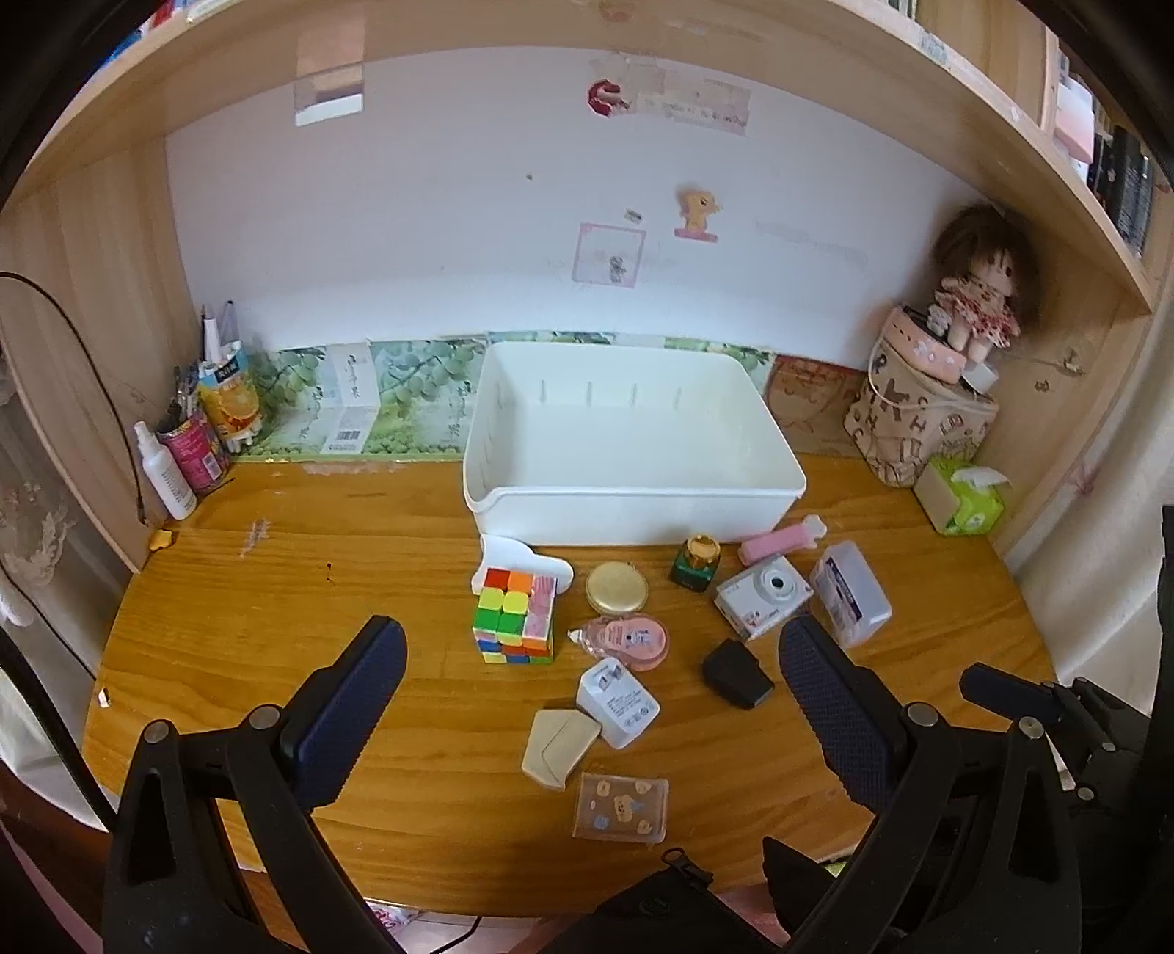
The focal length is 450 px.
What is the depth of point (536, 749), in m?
0.270
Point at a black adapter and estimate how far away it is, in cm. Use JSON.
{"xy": [736, 674], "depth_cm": 32.1}
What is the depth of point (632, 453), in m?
0.525
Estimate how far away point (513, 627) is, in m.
0.303
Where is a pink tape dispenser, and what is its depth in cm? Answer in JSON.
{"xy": [629, 641], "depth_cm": 34.3}
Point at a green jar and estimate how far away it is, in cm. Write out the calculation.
Pixel: (695, 563)
Edges: (686, 588), (707, 536)
Size in pixels = √((707 - 686)² + (588 - 536)²) = 56 px
Physical size ≈ 5.0 cm
Depth = focal length × physical size / size in pixels = 450 × 5.0 / 56 = 40.2 cm
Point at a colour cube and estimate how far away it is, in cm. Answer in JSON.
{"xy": [514, 615], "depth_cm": 31.0}
